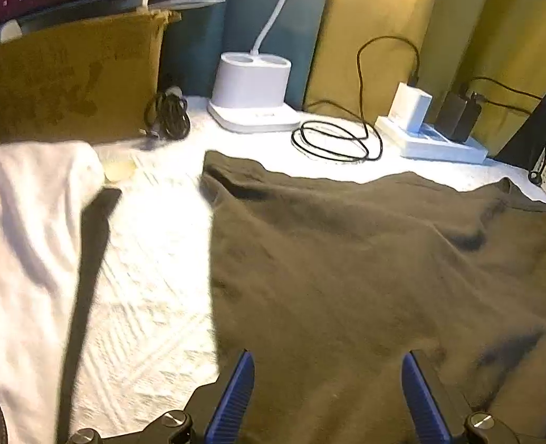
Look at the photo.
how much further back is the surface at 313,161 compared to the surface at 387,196 6.6cm
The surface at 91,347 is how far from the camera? 14.4cm
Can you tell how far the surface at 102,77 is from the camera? 25.4cm
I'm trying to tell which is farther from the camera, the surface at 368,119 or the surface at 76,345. The surface at 368,119
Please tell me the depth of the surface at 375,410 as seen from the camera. 11.9cm
